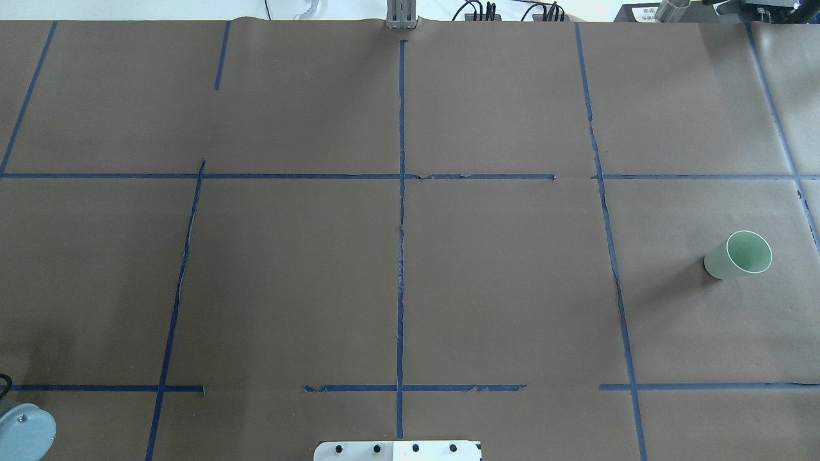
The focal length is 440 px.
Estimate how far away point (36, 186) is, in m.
0.89
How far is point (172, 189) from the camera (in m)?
0.89
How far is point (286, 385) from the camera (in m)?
0.76
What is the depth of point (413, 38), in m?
1.02
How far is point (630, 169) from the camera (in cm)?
90.3
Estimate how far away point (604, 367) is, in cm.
76.9
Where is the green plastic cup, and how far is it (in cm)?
(744, 251), 80.3 cm
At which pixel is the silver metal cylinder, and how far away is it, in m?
(669, 11), 1.076 m
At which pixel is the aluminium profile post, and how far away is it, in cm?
(400, 15), 99.2 cm
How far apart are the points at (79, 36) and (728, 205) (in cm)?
145.2
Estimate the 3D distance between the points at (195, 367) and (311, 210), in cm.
34.2
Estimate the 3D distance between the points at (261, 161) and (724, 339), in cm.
93.1
